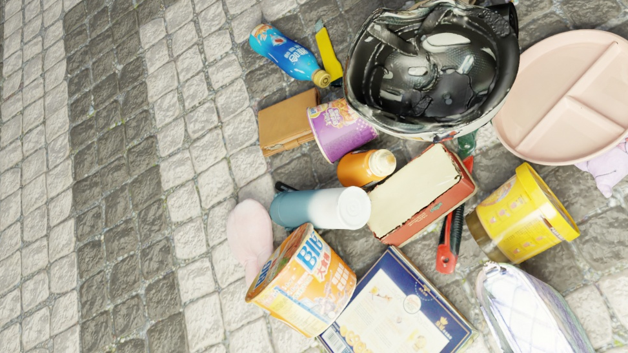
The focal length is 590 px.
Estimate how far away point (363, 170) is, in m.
0.914
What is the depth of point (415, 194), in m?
0.874
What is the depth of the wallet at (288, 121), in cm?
112.7
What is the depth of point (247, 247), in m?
1.003
